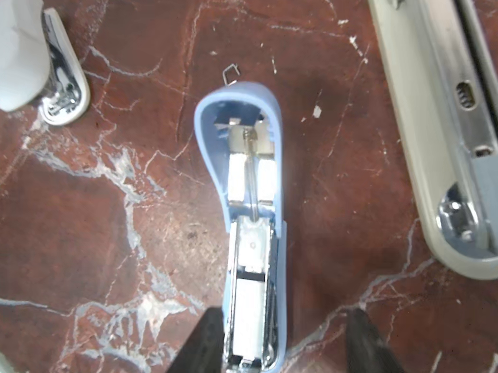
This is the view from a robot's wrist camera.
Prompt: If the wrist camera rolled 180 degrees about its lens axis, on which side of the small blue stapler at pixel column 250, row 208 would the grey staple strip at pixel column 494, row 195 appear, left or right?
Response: left

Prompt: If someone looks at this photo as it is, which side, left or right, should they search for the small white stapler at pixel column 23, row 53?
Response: left

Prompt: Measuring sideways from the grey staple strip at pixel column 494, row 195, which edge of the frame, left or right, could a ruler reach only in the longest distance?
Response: left

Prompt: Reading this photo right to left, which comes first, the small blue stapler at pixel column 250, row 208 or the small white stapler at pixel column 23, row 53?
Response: the small blue stapler

